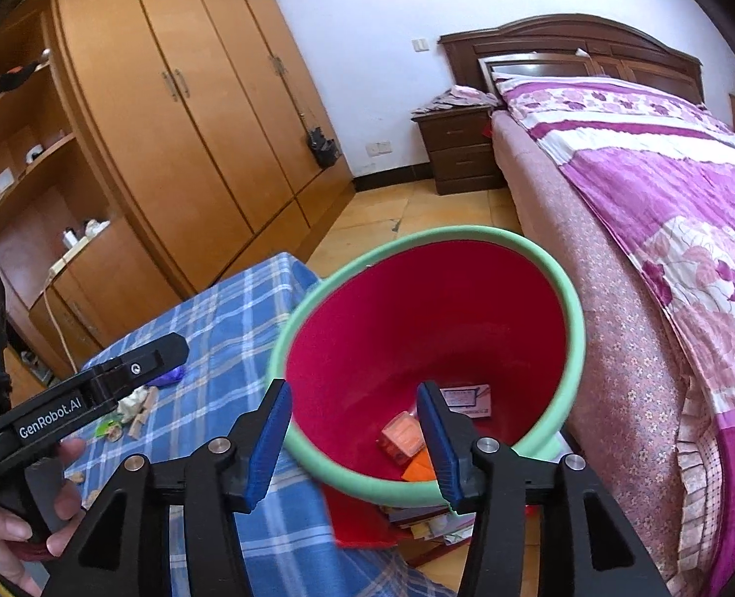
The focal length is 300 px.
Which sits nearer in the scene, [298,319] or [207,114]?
[298,319]

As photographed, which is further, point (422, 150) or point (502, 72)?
point (422, 150)

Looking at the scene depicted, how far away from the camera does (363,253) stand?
1.536 metres

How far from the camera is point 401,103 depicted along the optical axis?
172.8 centimetres

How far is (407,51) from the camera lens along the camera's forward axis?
4.778 feet

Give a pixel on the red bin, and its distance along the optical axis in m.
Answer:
[578, 326], 0.162 m

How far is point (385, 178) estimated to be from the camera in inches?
84.25

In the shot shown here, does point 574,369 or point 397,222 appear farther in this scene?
point 397,222

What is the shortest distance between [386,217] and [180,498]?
5.904 ft

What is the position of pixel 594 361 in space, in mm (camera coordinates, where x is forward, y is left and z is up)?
(305, -294, -78)

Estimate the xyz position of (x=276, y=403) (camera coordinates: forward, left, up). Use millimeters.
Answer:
(99, 32, -37)

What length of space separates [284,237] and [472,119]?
1.204 m

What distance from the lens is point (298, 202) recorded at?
1557mm

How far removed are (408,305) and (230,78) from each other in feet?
4.678

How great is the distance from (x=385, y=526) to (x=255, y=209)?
1279 mm

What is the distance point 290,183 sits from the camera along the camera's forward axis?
148.9 centimetres

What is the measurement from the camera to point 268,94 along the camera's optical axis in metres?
1.301

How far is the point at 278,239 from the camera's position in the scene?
1.401 meters
